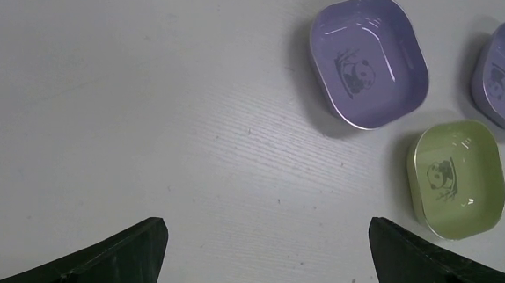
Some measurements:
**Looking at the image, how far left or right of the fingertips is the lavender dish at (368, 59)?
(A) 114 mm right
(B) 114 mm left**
(A)

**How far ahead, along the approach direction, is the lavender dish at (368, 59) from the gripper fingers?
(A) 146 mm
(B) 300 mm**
(B)

